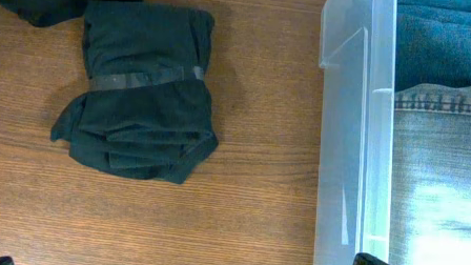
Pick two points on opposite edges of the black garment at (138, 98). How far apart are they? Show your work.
True size ~ 15.2 cm
Endpoints: (130, 176), (148, 4)
Size in the image = sqrt((148 - 130)**2 + (176 - 4)**2) = 173 px
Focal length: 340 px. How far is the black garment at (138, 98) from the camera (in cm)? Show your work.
Distance = focal length * true size / size in the image = 340 * 15.2 / 173 = 29.9 cm
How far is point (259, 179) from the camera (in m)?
0.320
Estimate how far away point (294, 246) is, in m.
0.314
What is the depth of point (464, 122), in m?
0.265
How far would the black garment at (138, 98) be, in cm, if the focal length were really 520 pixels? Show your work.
Distance = focal length * true size / size in the image = 520 * 15.2 / 173 = 45.7 cm
